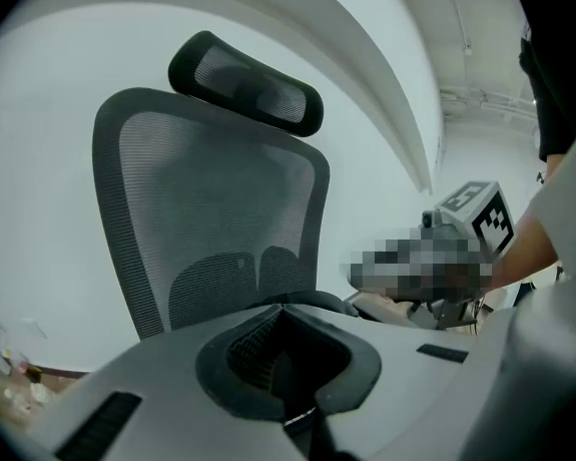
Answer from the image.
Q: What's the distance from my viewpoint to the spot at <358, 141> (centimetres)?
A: 58.1 centimetres
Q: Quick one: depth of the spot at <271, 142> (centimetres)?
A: 30.6 centimetres
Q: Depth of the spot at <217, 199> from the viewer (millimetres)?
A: 244 millimetres
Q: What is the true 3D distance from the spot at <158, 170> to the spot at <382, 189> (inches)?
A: 40.5 inches
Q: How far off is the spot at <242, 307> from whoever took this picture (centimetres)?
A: 28.0 centimetres
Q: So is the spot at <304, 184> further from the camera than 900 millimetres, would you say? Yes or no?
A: no
